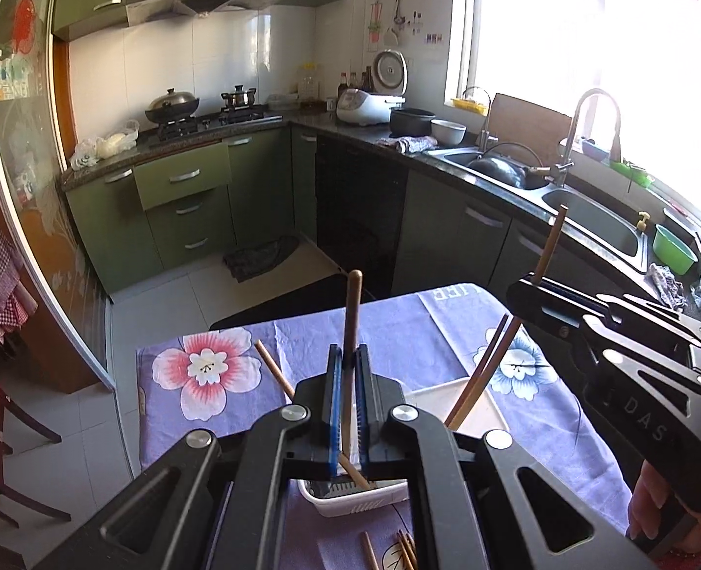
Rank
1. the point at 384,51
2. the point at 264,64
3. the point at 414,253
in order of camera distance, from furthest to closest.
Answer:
1. the point at 264,64
2. the point at 384,51
3. the point at 414,253

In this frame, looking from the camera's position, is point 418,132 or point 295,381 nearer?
point 295,381

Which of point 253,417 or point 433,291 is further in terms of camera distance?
point 433,291

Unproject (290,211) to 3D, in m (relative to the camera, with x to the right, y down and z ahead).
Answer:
(-0.375, -0.461, 1.838)

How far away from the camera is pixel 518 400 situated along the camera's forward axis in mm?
359

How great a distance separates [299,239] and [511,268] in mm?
1447

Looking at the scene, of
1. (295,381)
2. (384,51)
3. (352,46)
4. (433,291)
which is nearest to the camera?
(295,381)

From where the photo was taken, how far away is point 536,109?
0.94 meters

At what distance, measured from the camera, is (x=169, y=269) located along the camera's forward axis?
154.4 centimetres

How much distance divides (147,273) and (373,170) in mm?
1367

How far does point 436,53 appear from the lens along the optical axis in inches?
46.15

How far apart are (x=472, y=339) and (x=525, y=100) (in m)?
1.18

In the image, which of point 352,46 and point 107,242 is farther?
point 352,46

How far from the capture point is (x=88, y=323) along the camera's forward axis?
990 millimetres

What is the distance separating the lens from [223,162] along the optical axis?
1301 mm

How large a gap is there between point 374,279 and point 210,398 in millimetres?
1120

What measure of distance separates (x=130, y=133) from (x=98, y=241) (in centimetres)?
62.0

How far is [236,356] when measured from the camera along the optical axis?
40.4 centimetres

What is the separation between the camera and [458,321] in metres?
0.48

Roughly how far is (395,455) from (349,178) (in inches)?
50.77

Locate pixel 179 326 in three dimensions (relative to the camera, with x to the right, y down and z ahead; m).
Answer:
(-0.864, 0.215, 1.345)

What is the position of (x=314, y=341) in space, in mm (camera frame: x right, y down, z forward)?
(-52, 82, 436)

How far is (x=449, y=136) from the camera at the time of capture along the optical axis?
42.23 inches
